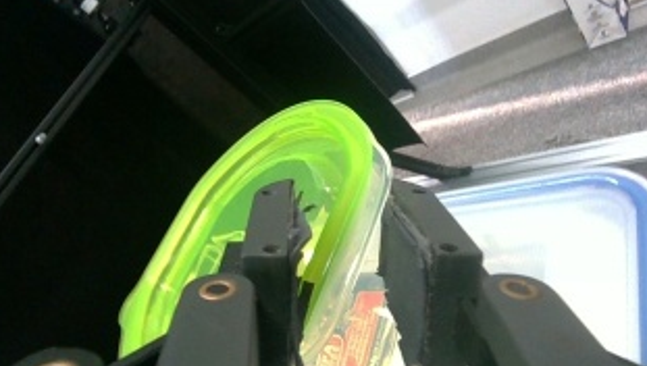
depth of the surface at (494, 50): 1.66 meters.
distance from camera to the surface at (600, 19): 1.40 meters.
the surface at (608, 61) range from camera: 1.38 meters.
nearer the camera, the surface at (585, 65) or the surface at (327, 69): The surface at (327, 69).
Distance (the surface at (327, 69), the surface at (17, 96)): 0.71 meters.
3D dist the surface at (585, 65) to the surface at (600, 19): 0.13 meters.
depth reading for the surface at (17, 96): 0.93 meters.
